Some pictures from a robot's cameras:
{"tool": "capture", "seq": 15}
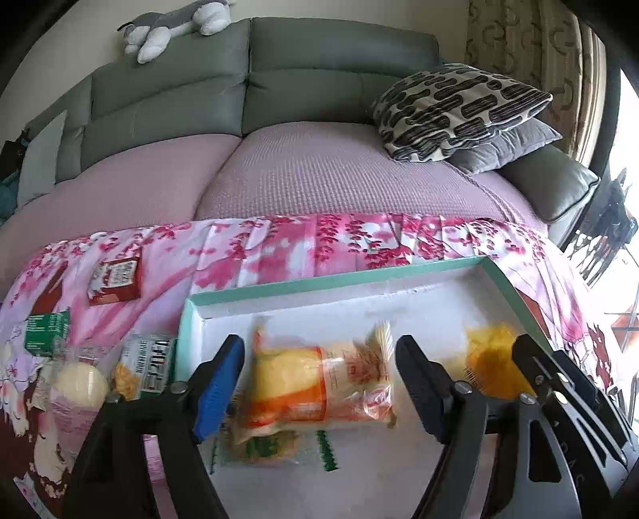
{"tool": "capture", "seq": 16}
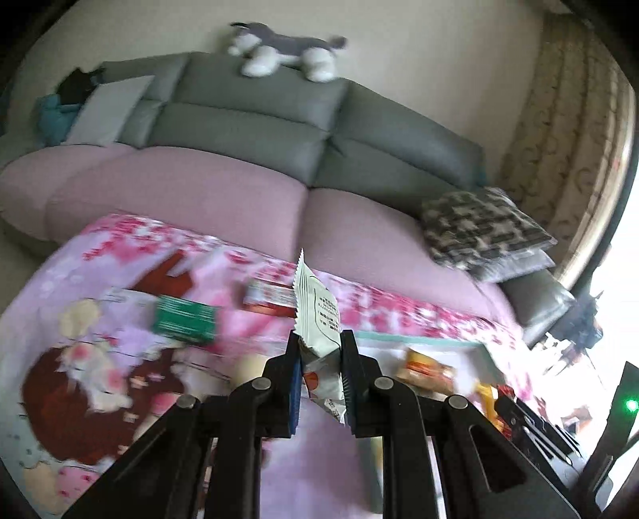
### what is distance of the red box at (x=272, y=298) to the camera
Roughly 32.0 cm

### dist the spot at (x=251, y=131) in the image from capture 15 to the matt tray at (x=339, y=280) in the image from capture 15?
Roughly 76.8 cm

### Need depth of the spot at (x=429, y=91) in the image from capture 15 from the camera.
Roughly 38.3 cm

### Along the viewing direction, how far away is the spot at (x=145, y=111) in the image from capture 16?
Roughly 72.1 cm

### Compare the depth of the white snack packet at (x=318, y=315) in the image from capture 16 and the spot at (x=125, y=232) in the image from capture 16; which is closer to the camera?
The white snack packet at (x=318, y=315) in the image from capture 16

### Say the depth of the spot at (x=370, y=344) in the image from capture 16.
Roughly 32.8 cm

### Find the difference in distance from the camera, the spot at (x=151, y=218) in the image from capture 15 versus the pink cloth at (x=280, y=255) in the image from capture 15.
Roughly 9.0 cm

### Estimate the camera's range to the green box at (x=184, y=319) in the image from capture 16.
Roughly 23.8 cm

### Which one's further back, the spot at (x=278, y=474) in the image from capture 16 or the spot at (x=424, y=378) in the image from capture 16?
The spot at (x=424, y=378) in the image from capture 16

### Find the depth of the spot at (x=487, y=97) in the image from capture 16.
Roughly 92.8 cm

